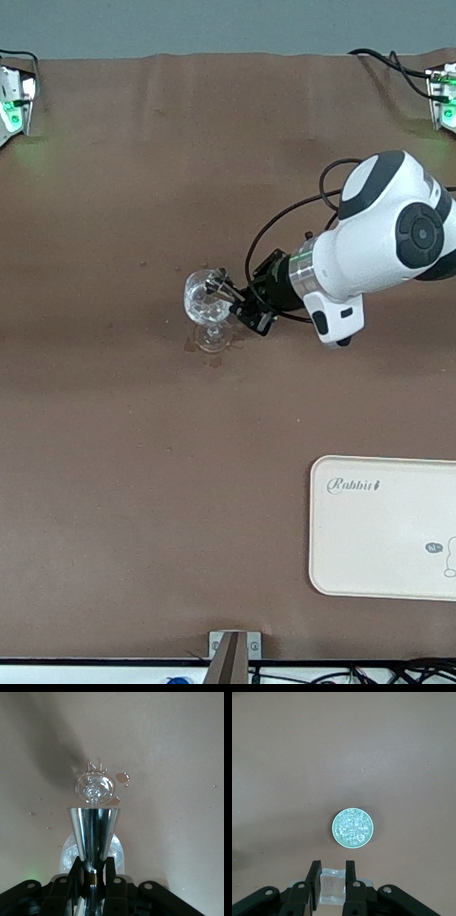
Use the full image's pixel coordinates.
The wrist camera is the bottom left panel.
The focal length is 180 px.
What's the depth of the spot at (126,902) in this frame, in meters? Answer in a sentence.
Relative to the camera, the spot at (126,902) sits at a depth of 0.090 meters.

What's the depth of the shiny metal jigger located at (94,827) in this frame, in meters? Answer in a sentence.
Relative to the camera, the shiny metal jigger located at (94,827) sits at a depth of 0.141 meters.

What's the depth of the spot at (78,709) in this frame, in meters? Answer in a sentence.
Relative to the camera, the spot at (78,709) sits at a depth of 0.235 meters.

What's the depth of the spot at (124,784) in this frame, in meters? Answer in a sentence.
Relative to the camera, the spot at (124,784) sits at a depth of 0.321 meters.

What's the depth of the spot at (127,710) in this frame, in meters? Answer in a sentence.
Relative to the camera, the spot at (127,710) sits at a depth of 0.241 meters.

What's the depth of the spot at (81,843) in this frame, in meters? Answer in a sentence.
Relative to the camera, the spot at (81,843) sits at a depth of 0.147 meters.

